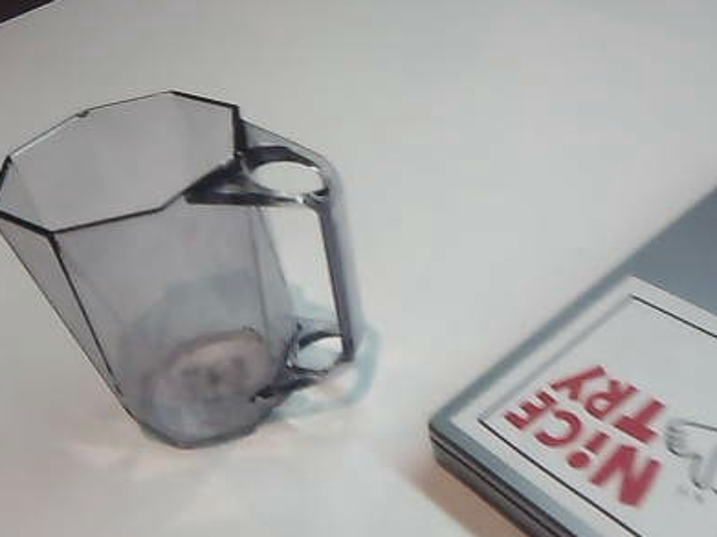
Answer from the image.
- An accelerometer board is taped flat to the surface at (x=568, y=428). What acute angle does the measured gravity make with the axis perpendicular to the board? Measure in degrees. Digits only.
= 1
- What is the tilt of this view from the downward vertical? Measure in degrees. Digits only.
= 53
